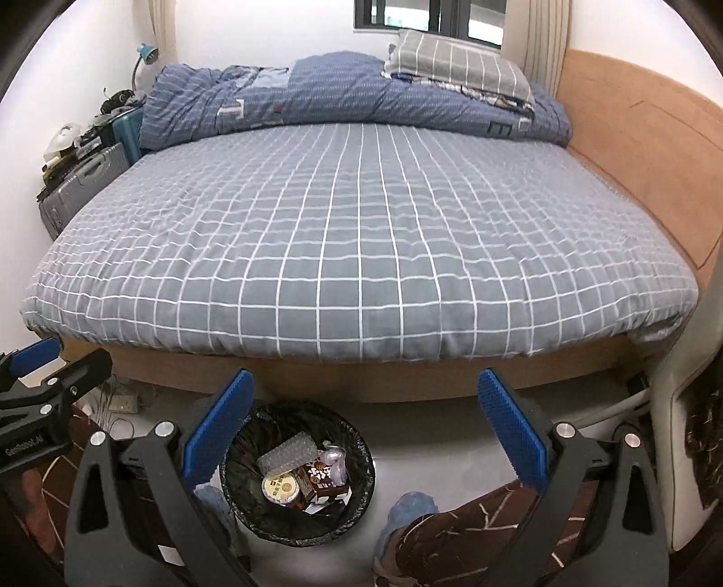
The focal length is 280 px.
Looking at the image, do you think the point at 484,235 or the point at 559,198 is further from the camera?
the point at 559,198

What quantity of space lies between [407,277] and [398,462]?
54.2 centimetres

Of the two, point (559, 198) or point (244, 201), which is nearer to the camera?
point (244, 201)

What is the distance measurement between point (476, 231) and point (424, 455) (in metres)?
0.573

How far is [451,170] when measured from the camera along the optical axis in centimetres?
61.4

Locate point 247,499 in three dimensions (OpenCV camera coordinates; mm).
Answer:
(-231, 394, 389)

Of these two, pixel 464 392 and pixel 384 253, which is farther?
pixel 464 392

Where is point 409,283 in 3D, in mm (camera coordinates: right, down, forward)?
(50, -14, 341)

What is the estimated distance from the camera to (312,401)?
49.0cm

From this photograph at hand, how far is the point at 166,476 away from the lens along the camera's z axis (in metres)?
0.044

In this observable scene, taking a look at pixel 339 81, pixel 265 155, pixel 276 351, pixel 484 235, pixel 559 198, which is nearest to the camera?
pixel 276 351

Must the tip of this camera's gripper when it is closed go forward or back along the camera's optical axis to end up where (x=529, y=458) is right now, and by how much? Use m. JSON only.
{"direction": "back", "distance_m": 0.066}

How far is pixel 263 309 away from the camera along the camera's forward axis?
316 mm

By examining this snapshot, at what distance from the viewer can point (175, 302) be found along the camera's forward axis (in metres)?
0.312

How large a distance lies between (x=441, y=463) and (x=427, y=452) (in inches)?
2.00

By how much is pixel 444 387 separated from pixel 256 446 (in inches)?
15.75

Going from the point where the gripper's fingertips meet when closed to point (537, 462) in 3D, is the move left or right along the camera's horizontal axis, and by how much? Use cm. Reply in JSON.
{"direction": "right", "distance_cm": 4.7}

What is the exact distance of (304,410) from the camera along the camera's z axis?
1.587 feet

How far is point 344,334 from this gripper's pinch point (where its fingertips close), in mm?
191

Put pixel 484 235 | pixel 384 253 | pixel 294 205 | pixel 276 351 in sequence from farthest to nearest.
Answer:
1. pixel 294 205
2. pixel 484 235
3. pixel 384 253
4. pixel 276 351

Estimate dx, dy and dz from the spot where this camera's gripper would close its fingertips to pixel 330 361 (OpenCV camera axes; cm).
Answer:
(-4.7, 4.5, 20.2)

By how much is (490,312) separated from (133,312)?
1.659 feet

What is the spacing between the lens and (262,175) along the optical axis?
22.49 inches

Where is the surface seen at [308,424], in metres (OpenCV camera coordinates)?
(-0.121, 0.264, 0.511)

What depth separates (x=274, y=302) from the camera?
1.045 ft

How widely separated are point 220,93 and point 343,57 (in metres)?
0.535

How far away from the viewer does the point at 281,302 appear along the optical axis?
31.8cm
